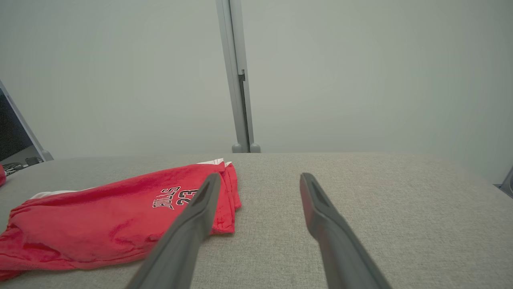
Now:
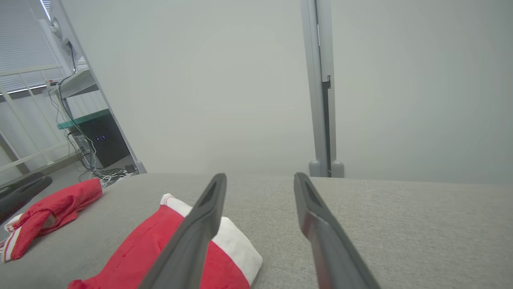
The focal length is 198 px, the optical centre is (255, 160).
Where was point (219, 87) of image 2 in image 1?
[141, 71]
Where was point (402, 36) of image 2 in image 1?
[296, 43]
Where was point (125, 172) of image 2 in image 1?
[25, 166]
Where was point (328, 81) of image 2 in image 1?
[242, 74]
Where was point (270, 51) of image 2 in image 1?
[191, 42]
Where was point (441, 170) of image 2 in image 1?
[327, 148]
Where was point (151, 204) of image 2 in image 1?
[69, 183]
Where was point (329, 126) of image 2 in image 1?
[246, 113]
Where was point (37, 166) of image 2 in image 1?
out of view
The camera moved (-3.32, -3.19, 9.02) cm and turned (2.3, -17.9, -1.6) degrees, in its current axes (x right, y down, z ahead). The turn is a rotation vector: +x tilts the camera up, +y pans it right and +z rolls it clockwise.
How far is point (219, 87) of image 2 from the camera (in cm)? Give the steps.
Match in image 1: (141, 71)
Lens distortion: small
Without the rotation = (141, 71) rotated by (-2.3, 17.9, 1.6) degrees = (216, 88)
Disparity in x = 216 − 219 = -3 px, too small to triangulate
Estimated depth ≈ 69.7 cm
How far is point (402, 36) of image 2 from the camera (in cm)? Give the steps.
Match in image 1: (296, 43)
Lens distortion: too large to triangulate
Estimated depth ≈ 43.7 cm
